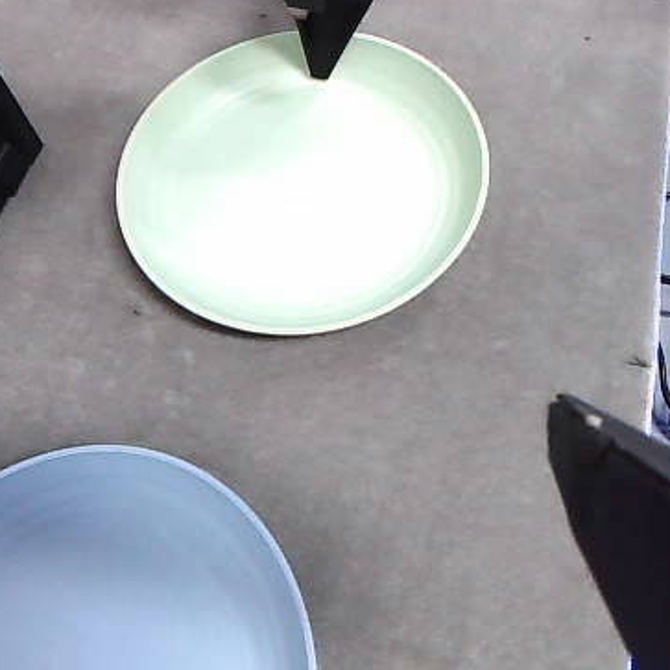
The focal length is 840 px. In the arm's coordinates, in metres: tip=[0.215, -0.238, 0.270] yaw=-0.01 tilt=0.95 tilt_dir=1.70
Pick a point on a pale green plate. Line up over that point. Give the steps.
Pale green plate: pixel (288, 202)
Going straight down, the gripper lands at: (388, 661)
Offset right in the image ≈ -0.035 m
Offset up in the image ≈ 0.230 m
Image right, in the arm's axes = (cos(yaw), sin(yaw)) = (cos(-0.01), sin(-0.01)) = (1.000, -0.010)
Image up, in the arm's axes = (-sin(yaw), cos(yaw)) = (0.010, 1.000)
Move = offset right × image right + offset up × image up = -0.035 × (1.000, -0.010) + 0.230 × (0.010, 1.000) = (-0.033, 0.230) m
Target = tip + move = (0.215, -0.238) + (-0.033, 0.230) = (0.182, -0.008) m
Distance to move = √((-0.033)² + 0.230²) = 0.232 m
Lined up before moving (within 0.02 m)? 0.232 ≥ 0.02, so no
